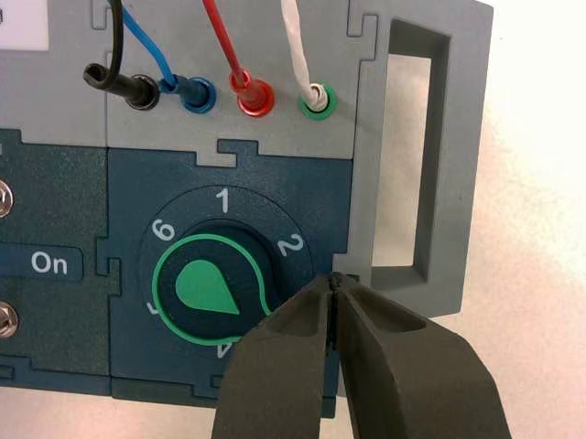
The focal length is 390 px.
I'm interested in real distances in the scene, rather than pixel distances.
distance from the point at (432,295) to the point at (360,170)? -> 59 millimetres
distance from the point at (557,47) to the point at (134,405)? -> 355 millimetres
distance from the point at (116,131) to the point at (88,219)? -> 39 millimetres
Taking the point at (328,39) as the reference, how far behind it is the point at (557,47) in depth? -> 71 millimetres
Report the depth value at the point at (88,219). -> 166 millimetres
